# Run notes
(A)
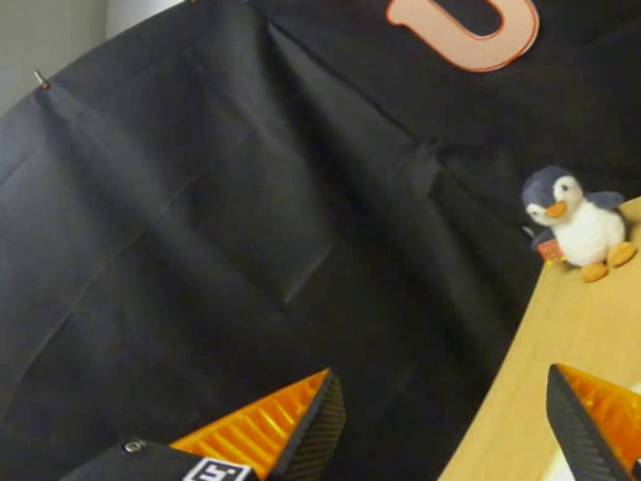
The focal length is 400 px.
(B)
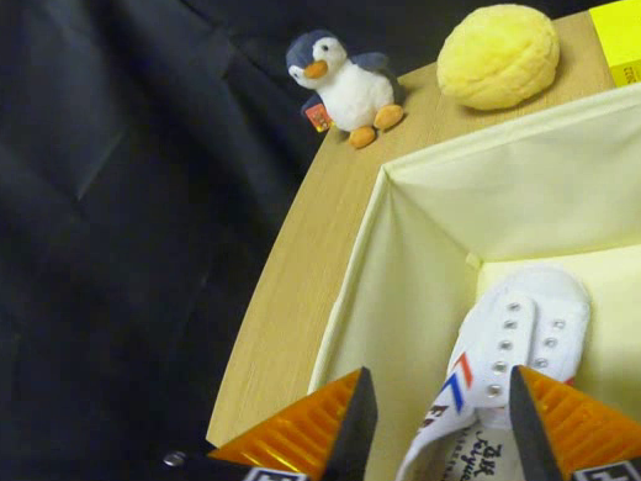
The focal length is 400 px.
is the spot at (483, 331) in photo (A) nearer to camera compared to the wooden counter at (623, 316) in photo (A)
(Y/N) N
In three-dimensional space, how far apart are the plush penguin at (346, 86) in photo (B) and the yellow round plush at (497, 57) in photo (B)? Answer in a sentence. The distance of the plush penguin at (346, 86) in photo (B) from the yellow round plush at (497, 57) in photo (B) is about 0.276m.
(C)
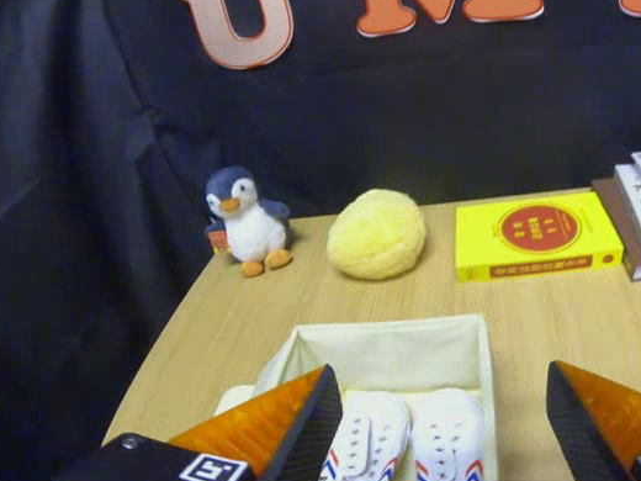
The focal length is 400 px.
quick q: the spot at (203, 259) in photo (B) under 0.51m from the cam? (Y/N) N
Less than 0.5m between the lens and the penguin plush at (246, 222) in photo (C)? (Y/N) N
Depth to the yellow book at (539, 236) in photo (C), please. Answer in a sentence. From where the picture was taken, the yellow book at (539, 236) in photo (C) is about 0.586m away.
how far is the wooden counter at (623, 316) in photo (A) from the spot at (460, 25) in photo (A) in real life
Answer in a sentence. The wooden counter at (623, 316) in photo (A) lies at a distance from the spot at (460, 25) in photo (A) of about 0.732m.
